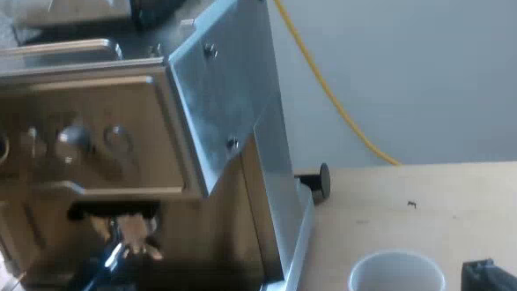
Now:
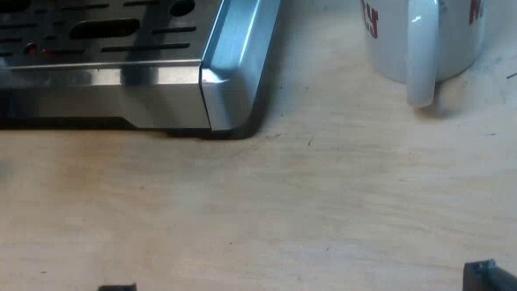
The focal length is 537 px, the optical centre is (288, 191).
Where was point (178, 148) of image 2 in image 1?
out of view
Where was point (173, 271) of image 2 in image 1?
out of view
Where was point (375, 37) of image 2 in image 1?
out of view
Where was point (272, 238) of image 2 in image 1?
out of view
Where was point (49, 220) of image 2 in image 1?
out of view
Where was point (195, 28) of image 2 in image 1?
out of view
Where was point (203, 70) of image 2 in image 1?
out of view
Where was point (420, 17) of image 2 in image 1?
out of view
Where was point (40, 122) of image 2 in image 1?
out of view
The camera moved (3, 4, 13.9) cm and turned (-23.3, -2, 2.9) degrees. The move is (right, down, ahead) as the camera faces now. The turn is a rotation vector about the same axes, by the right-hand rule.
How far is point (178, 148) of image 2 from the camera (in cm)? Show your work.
Match in image 1: out of view, so can't triangulate
Estimated depth ≈ 38.5 cm
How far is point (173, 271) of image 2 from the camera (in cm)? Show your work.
Match in image 1: out of view, so can't triangulate
Estimated depth ≈ 32.9 cm
